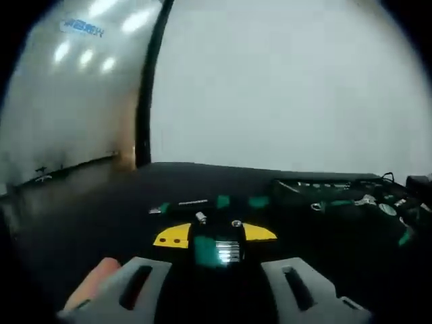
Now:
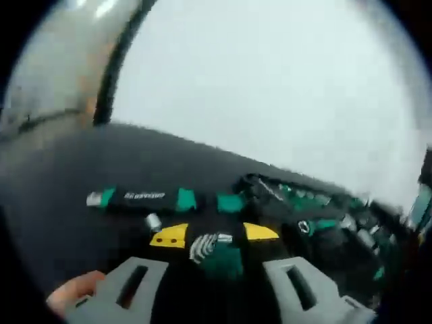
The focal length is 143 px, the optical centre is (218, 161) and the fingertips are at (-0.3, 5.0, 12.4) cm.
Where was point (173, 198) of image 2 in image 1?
[213, 202]
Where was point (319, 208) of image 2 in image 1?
[337, 193]
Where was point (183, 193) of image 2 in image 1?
[221, 198]
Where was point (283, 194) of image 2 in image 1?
[300, 188]
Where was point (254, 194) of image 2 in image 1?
[275, 192]
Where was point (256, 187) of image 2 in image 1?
[277, 187]
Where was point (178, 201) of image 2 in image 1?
[217, 203]
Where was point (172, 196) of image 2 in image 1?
[214, 200]
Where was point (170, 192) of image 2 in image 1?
[213, 198]
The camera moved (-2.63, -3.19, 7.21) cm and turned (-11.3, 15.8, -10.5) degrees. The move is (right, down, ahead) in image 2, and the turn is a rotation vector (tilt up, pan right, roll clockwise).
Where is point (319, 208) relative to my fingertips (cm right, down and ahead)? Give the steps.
Match in image 1: (337, 193)
Lens distortion: too large to triangulate
Depth by eye ≈ 20.1 cm
Right of the camera ≈ 18.3 cm
Down from the camera ≈ 8.6 cm
Offset = (right, down, depth) - fingertips = (18.3, 8.6, 20.1) - (-0.3, 5.0, 12.4) = (18.6, 3.6, 7.7) cm
Between the fingers? no
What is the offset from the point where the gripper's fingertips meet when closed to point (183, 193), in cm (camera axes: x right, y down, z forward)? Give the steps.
Match in image 1: (221, 198)
Lens distortion: small
With the camera's turn undone = (221, 198) rotated by (11.3, -15.8, 10.5) degrees = (177, 166)
Disparity in y = 166 - 193 = -27 px
Pixels from centre = 166 - 161 = 5 px
Depth = (focal length · move down - pixels from centre · move ahead) / disparity = (143 · (-3.19) - 5 · 7.21) / (-27) = (-456.17 - 36.05) / (-27) = -492.22 / (-27) = 18.2 cm
Right of the camera ≈ -4.6 cm
Down from the camera ≈ 4.2 cm
Offset = (right, down, depth) - fingertips = (-4.6, 4.2, 18.2) - (-0.3, 5.0, 12.4) = (-4.3, -0.8, 5.8) cm
Between the fingers? no
